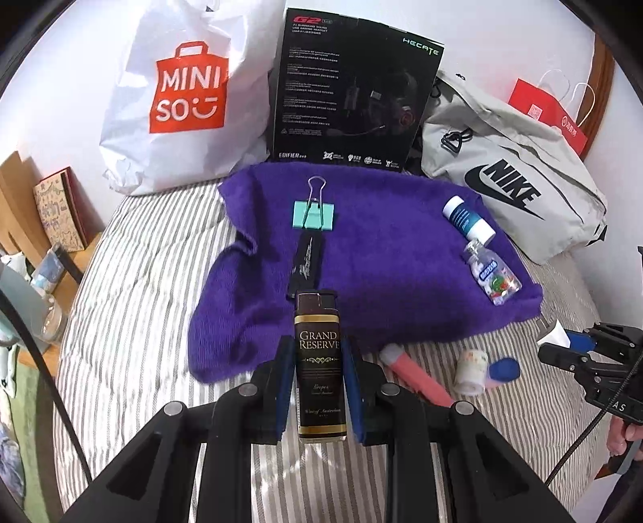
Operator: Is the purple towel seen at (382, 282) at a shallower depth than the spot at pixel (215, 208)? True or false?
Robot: True.
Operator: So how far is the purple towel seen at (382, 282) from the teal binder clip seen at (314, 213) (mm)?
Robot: 98 millimeters.
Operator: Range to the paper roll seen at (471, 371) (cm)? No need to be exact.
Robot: 16 centimeters.
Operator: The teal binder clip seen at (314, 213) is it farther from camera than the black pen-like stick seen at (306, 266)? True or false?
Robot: True.
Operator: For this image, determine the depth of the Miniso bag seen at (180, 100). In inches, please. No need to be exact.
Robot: 7 inches.
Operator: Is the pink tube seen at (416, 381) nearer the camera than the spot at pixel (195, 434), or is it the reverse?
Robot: The spot at pixel (195, 434).
